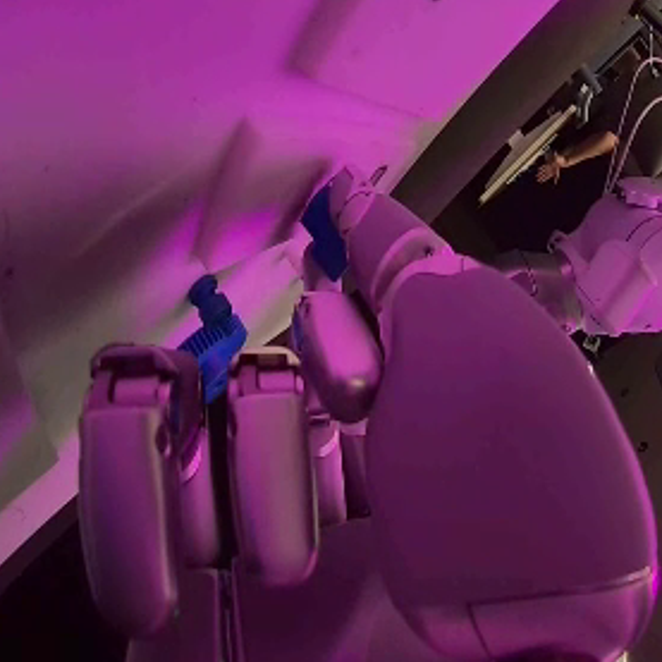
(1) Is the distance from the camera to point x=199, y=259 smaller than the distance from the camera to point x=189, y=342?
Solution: Yes
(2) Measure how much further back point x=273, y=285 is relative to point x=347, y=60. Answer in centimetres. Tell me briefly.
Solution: It's 12.8 cm deeper.
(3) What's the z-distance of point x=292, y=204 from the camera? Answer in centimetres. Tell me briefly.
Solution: About 12.4 cm.
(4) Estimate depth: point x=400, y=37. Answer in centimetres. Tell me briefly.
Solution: Around 7.9 cm.
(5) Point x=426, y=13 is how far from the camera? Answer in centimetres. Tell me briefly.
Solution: About 7.6 cm.
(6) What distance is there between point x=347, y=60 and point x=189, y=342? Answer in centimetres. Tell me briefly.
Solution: About 12.6 cm, straight-line.
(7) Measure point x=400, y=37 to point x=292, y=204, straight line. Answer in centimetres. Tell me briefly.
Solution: About 6.4 cm.
